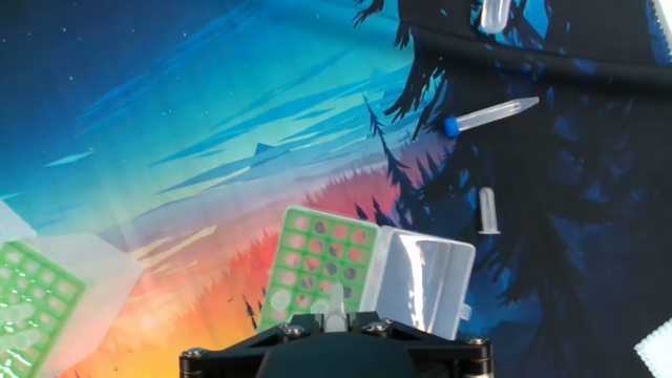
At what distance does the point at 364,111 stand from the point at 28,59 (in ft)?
1.35

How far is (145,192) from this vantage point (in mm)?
566

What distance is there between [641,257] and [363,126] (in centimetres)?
34.6

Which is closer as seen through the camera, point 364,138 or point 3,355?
point 3,355

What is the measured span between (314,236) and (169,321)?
257 mm

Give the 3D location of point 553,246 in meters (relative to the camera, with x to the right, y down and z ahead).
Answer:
(0.243, 0.057, 0.541)

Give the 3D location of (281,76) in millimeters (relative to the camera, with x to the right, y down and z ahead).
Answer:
(-68, -140, 556)

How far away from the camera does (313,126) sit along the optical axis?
55.5 cm

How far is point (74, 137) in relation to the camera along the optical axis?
1.870ft

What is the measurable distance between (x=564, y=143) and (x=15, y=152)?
64.8 centimetres

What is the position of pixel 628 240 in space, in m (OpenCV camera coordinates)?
(0.325, 0.051, 0.536)

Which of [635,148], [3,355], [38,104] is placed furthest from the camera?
[38,104]

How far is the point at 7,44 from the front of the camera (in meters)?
0.57

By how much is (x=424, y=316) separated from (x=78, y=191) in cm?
43.1

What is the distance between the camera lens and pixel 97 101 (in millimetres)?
568

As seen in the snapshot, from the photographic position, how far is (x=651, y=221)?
1.753 ft

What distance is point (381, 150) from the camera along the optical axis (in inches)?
21.68

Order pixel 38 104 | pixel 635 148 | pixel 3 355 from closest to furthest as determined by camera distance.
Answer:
pixel 3 355 → pixel 635 148 → pixel 38 104

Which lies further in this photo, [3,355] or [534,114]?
[534,114]

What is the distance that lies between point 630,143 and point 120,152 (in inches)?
23.20

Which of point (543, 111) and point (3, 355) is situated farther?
point (543, 111)

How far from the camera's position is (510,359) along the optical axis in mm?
546

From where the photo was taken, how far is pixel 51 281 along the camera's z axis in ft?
1.43
